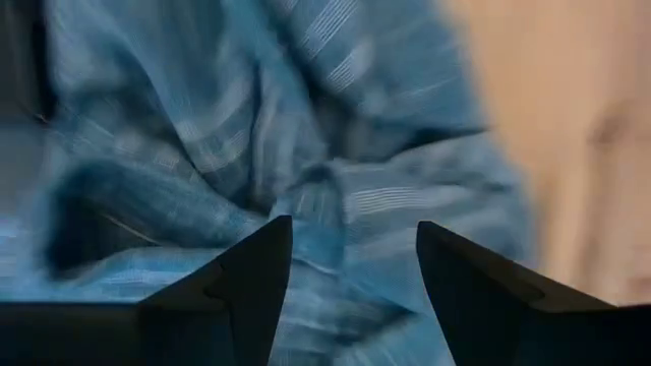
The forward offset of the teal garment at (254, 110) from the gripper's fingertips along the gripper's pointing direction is 6.9 centimeters.
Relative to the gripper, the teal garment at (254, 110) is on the left.
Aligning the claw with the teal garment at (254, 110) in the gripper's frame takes 4.5 centimeters to the left and 3.3 centimeters up.
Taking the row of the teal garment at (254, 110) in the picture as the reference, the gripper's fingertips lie below it.
